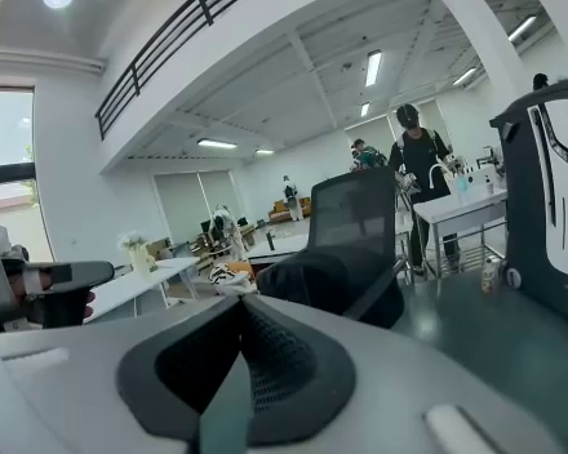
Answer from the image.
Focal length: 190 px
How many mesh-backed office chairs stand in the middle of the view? There is one mesh-backed office chair in the middle of the view.
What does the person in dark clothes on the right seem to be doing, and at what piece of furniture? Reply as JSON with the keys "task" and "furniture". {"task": "working with handheld equipment", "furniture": "white table with a sink tap"}
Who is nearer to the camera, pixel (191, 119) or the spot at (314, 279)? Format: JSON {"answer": "spot at (314, 279)"}
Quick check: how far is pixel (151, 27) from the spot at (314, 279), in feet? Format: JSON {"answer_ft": 13.4}
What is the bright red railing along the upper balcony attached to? The railing is black rather than red, and it runs along the edge of the white upper level.
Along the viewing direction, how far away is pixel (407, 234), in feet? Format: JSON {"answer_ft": 4.8}
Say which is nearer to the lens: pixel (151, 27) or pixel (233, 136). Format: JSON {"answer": "pixel (151, 27)"}
